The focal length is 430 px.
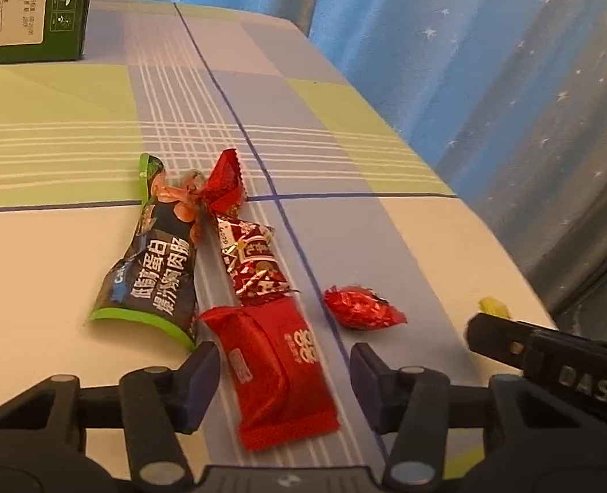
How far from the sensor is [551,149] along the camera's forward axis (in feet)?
2.678

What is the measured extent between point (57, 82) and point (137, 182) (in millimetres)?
133

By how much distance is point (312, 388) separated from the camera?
157mm

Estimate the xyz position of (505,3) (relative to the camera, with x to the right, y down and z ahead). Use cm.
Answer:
(35.0, -41.5, 58.8)

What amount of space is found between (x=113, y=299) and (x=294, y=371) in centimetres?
7.7

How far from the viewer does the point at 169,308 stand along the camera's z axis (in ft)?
0.534

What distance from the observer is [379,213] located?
28.2 cm

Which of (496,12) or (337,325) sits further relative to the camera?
(496,12)

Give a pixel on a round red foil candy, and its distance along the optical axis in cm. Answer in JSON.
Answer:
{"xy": [363, 309], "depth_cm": 19.7}

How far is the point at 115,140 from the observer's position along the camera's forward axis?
245 mm

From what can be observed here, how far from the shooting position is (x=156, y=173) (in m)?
0.213

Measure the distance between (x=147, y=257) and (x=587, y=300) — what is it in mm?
1230

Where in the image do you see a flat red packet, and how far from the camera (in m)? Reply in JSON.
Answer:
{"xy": [279, 372], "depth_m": 0.153}

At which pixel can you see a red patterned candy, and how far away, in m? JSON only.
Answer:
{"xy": [251, 257], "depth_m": 0.197}

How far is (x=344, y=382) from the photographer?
18.6 cm

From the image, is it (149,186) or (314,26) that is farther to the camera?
(314,26)

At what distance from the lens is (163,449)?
2.58 inches

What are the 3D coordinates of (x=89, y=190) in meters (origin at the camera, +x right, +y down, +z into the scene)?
(-0.116, -0.031, 0.211)

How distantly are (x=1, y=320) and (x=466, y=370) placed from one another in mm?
228

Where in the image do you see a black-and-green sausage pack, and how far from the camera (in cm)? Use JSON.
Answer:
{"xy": [153, 268], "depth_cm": 17.3}

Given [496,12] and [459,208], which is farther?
[496,12]
